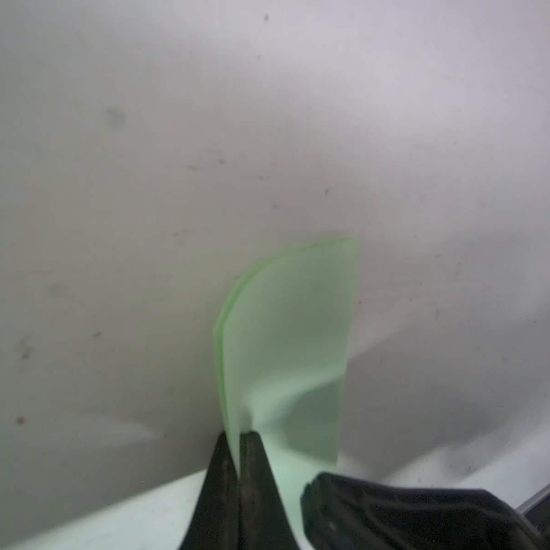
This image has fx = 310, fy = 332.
the green square paper located at (288, 332) horizontal offset from tool tip: 0.013 m right
Up/down to aim the gripper at the green square paper located at (288, 332) (camera frame): up
the green square paper located at (288, 332) z distance from camera: 0.090 m
